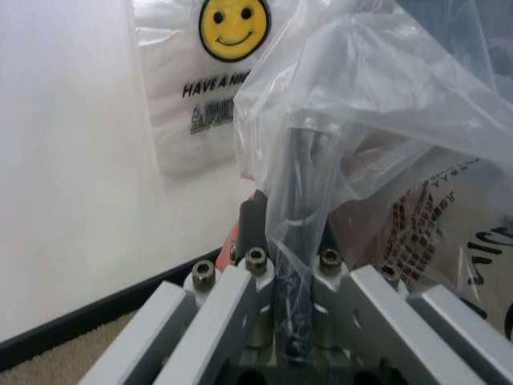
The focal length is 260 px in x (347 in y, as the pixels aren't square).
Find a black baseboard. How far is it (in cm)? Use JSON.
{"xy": [18, 349], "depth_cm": 48.5}
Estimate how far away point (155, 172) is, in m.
0.479
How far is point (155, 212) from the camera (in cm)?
50.7
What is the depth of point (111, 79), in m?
0.394
